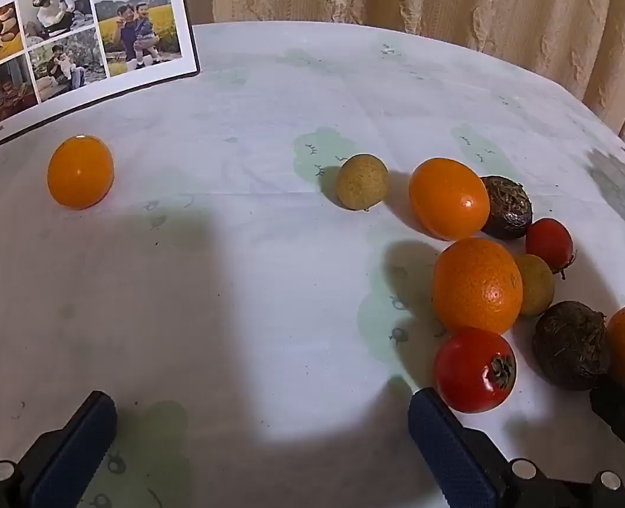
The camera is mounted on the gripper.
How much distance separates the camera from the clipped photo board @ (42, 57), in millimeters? about 210 mm
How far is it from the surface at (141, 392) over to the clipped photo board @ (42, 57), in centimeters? about 29.5 cm
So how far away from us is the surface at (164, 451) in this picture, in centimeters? about 9.4 cm
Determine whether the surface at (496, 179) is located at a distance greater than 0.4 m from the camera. no
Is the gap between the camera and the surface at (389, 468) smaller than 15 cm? yes
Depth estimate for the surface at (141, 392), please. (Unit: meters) about 0.106 m
